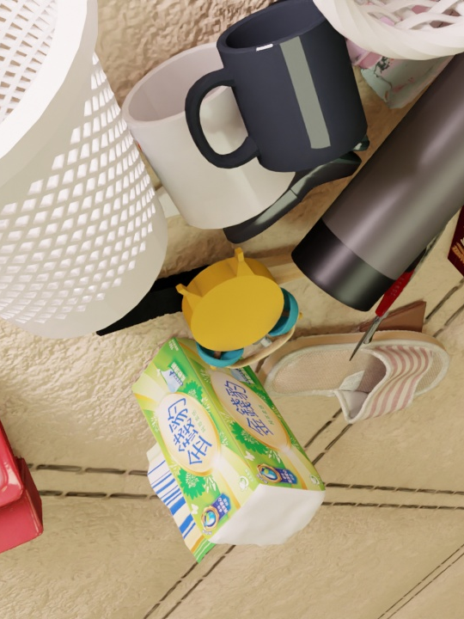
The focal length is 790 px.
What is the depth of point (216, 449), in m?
0.692
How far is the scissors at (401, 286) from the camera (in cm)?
75.4
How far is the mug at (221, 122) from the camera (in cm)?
54.8
